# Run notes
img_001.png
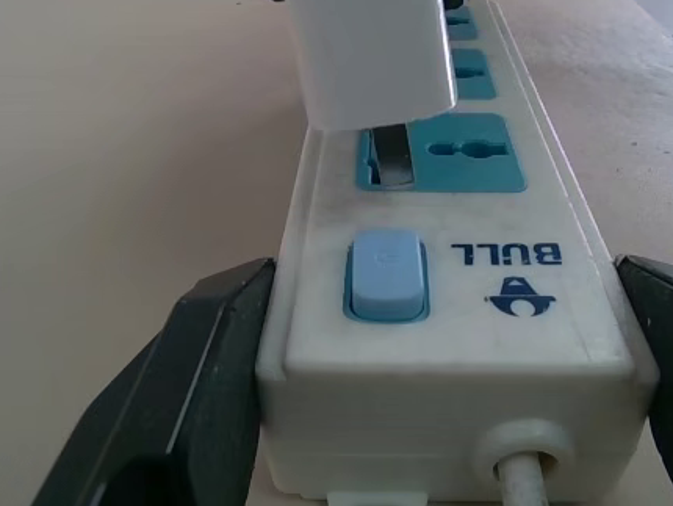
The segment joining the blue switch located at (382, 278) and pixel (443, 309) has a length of 1.0 cm.
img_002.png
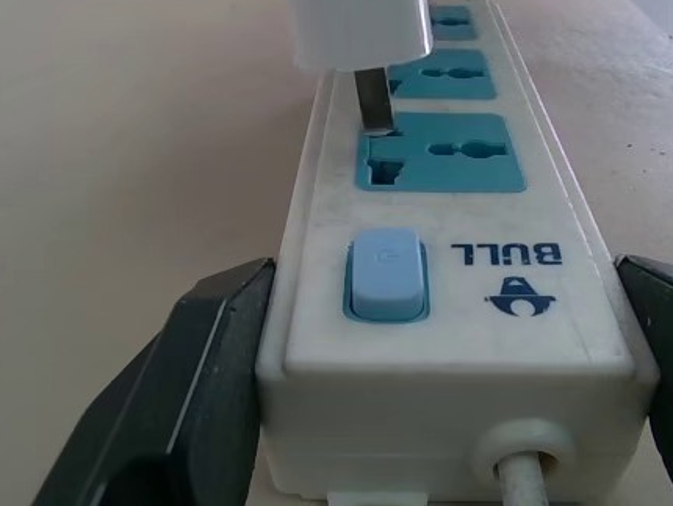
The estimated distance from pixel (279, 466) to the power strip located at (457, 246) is 4.6 cm.
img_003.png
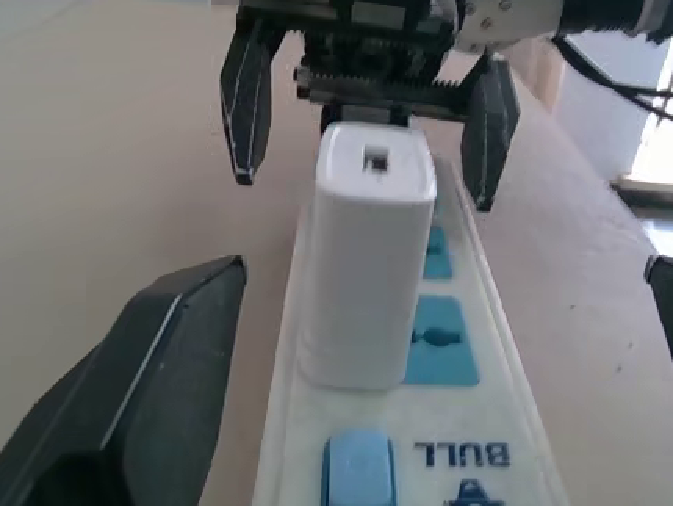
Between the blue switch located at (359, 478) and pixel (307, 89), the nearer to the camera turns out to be the blue switch located at (359, 478).
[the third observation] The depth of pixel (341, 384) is 12.9 cm.
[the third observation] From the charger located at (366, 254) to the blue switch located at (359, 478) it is 3.9 cm.
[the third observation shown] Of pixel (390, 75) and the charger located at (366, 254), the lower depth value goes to the charger located at (366, 254).
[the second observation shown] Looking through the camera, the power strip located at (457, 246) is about 10.4 cm away.
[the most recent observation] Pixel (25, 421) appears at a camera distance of 6.5 cm.
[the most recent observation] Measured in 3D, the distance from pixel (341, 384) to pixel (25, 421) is 7.2 cm.
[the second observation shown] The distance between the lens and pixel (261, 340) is 9.0 cm.
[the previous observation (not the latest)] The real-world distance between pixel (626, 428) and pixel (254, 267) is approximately 6.1 cm.
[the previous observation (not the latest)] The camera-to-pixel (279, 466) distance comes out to 9.8 cm.
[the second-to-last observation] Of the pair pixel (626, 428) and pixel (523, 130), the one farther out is pixel (523, 130).
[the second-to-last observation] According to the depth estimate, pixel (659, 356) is 8.3 cm from the camera.
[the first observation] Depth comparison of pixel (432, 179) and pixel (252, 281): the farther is pixel (432, 179).
